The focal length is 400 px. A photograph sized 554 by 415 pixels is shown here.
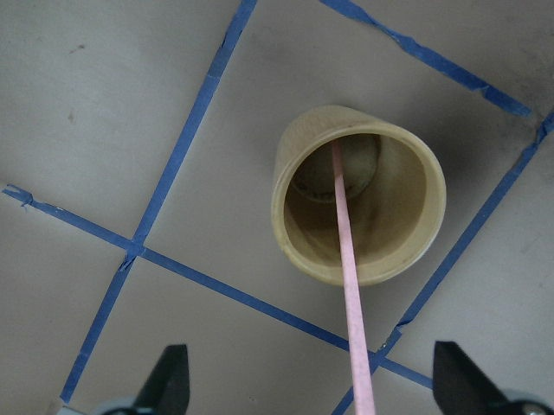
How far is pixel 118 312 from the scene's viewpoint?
35.1cm

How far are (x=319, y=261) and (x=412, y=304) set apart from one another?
175 millimetres

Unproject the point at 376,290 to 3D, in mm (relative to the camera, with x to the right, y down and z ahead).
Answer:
(81, 74, 343)

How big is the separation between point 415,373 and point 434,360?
0.25 metres

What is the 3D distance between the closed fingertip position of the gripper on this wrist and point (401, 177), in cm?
12.7

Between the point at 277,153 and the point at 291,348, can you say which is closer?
the point at 277,153

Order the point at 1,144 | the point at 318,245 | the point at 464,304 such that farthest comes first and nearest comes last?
the point at 464,304 > the point at 1,144 > the point at 318,245

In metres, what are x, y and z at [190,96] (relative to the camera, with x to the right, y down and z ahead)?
(-0.067, -0.080, 0.295)

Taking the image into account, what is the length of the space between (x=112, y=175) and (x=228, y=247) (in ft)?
0.35

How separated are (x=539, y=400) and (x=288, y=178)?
366 mm

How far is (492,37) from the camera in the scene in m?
0.28

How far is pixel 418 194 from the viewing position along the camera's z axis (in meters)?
0.21

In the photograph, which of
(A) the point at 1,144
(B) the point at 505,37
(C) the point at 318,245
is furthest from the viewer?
(A) the point at 1,144

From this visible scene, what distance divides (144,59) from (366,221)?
195 mm

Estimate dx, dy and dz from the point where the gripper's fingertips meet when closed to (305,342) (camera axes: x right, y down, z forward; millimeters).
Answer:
(10, 64, 199)

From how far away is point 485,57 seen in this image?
0.28 m

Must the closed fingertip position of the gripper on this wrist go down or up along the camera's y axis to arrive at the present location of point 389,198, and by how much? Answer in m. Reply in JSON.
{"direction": "up", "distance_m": 0.064}

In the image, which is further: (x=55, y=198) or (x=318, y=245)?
(x=55, y=198)

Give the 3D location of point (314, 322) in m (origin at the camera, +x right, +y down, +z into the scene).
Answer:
(0.029, 0.104, 0.353)

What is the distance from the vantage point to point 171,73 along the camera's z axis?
0.29m

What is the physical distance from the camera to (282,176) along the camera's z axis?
186 millimetres

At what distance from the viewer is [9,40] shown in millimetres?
285

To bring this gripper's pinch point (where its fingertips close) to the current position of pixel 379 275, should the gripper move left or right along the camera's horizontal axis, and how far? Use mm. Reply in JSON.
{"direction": "right", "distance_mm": 38}

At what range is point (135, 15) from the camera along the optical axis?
27.9cm

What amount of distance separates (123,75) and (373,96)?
0.602 ft

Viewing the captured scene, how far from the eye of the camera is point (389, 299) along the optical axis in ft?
1.13

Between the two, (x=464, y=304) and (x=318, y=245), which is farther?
(x=464, y=304)
